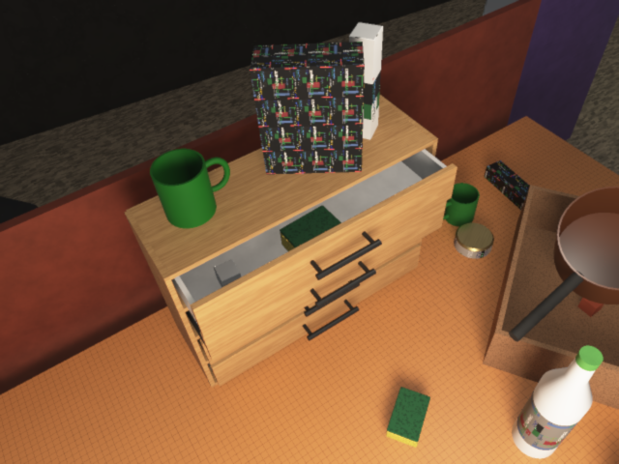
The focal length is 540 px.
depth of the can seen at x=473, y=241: 1217 millimeters
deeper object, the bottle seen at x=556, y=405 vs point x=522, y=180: point x=522, y=180
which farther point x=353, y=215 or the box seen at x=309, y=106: point x=353, y=215
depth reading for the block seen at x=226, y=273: 853 millimeters
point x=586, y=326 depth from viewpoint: 1099 millimeters
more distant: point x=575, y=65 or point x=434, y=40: point x=575, y=65
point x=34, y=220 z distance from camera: 942 millimeters
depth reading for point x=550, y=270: 1193 millimeters
